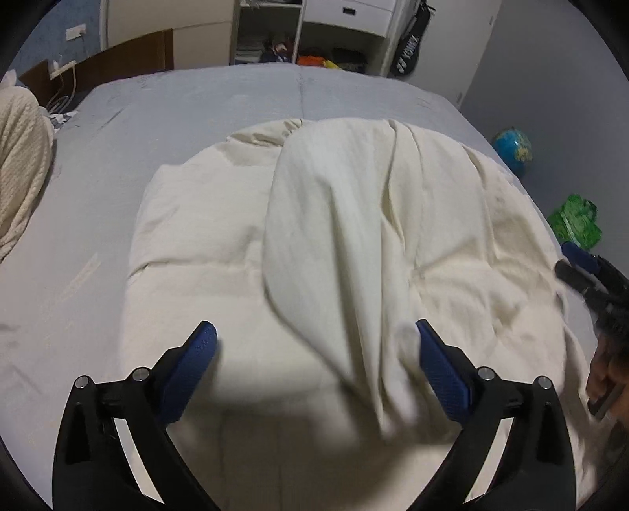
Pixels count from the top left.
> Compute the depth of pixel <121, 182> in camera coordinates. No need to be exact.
0.26 m
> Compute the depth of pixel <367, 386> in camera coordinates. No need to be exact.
0.11 m
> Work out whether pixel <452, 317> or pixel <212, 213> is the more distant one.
pixel <212, 213>
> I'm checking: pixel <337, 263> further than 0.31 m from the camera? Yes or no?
no
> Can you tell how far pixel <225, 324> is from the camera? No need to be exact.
0.13 m
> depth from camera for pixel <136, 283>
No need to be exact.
0.13 m
